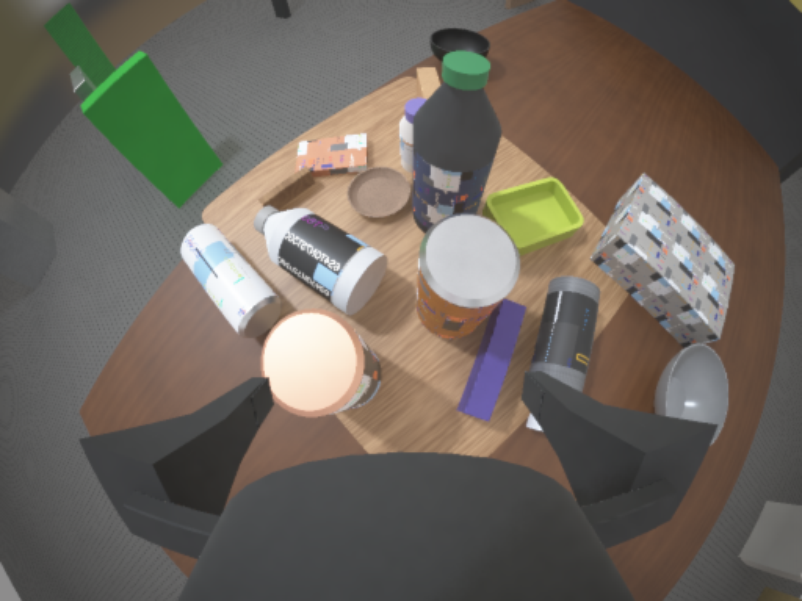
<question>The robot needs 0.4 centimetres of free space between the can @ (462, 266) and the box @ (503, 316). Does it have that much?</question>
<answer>yes</answer>
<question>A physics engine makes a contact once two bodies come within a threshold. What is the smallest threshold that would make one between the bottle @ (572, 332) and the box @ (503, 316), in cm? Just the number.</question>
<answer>2.3</answer>
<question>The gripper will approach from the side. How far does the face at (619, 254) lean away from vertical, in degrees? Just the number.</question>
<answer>0</answer>
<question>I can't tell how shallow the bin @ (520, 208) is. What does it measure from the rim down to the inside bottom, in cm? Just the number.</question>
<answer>2.0</answer>
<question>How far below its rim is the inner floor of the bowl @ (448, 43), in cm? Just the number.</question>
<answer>3.8</answer>
